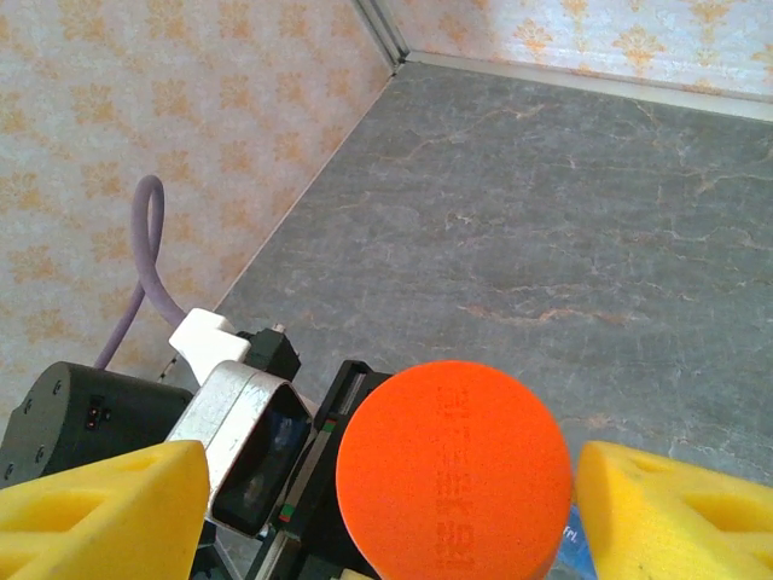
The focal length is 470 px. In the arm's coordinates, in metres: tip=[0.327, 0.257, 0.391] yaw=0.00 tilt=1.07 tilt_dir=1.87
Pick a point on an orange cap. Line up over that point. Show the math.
Orange cap: pixel (454, 468)
Where the gripper would land: (401, 466)
Error right in the image: about 0.010 m
Error up in the image: about -0.001 m
Image right, in the arm's axes = (cos(yaw), sin(yaw)) = (cos(0.00), sin(0.00)) = (1.000, 0.000)
Image up, in the arm's axes = (-sin(yaw), cos(yaw)) = (0.000, 1.000)
Move = error right * image right + error up * image up = 0.010 * (1.000, 0.000) + (-0.001) * (0.000, 1.000) = (0.010, -0.001) m
New position = tip + move = (0.327, 0.257) + (0.010, -0.001) = (0.337, 0.256) m
Length of the move = sqrt(0.010^2 + (-0.001)^2) = 0.010 m
Lined up already (within 0.02 m)? 0.010 < 0.02, so yes
